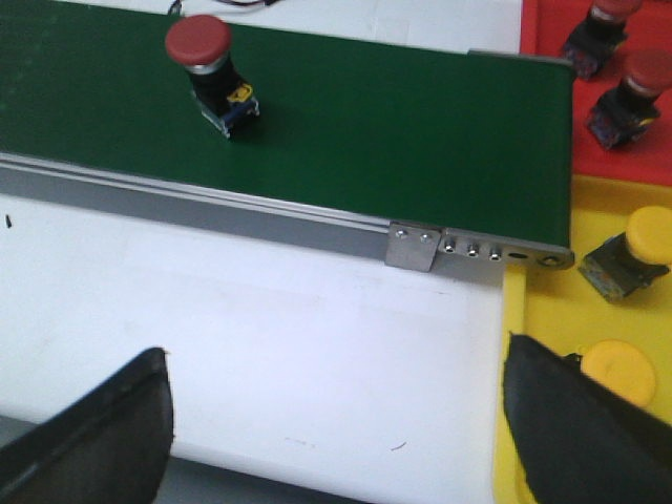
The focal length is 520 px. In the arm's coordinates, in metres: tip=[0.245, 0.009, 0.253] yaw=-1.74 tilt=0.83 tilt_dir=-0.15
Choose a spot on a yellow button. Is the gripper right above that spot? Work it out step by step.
Yellow button: pixel (612, 362)
Going straight down, the gripper lands at: (355, 462)
Offset right in the picture ≈ 0.139 m
Offset up in the picture ≈ 0.042 m
Picture right, in the arm's axes = (cos(yaw), sin(yaw)) = (cos(-1.74), sin(-1.74)) = (-0.168, -0.986)
Picture up, in the arm's axes = (-sin(yaw), cos(yaw)) = (0.986, -0.168)
Move = offset right · picture right + offset up · picture up = 0.139 · (-0.168, -0.986) + 0.042 · (0.986, -0.168) = (0.018, -0.144) m
Target = tip + move = (0.245, 0.009) + (0.018, -0.144) = (0.263, -0.135) m
Length of the move = √(0.018² + (-0.144)²) = 0.145 m
Lined up (within 0.02 m)? 0.145 ≥ 0.02, so no
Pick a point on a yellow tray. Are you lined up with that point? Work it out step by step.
Yellow tray: pixel (553, 307)
Going straight down, the gripper lands at: (355, 462)
Offset right in the picture ≈ 0.144 m
Offset up in the picture ≈ 0.099 m
Picture right, in the arm's axes = (cos(yaw), sin(yaw)) = (cos(-1.74), sin(-1.74)) = (-0.168, -0.986)
Picture up, in the arm's axes = (-sin(yaw), cos(yaw)) = (0.986, -0.168)
Move = offset right · picture right + offset up · picture up = 0.144 · (-0.168, -0.986) + 0.099 · (0.986, -0.168) = (0.073, -0.159) m
Target = tip + move = (0.245, 0.009) + (0.073, -0.159) = (0.318, -0.150) m
Length of the move = √(0.073² + (-0.159)²) = 0.175 m
Lined up (within 0.02 m)? 0.175 ≥ 0.02, so no
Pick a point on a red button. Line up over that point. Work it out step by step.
Red button: pixel (196, 41)
Going straight down, the gripper lands at: (355, 462)
Offset right in the picture ≈ -0.084 m
Offset up in the picture ≈ 0.216 m
Picture right, in the arm's axes = (cos(yaw), sin(yaw)) = (cos(-1.74), sin(-1.74)) = (-0.168, -0.986)
Picture up, in the arm's axes = (-sin(yaw), cos(yaw)) = (0.986, -0.168)
Move = offset right · picture right + offset up · picture up = -0.084 · (-0.168, -0.986) + 0.216 · (0.986, -0.168) = (0.227, 0.047) m
Target = tip + move = (0.245, 0.009) + (0.227, 0.047) = (0.472, 0.056) m
Length of the move = √(0.227² + 0.047²) = 0.232 m
Lined up before the move (within 0.02 m)? 0.232 ≥ 0.02, so no
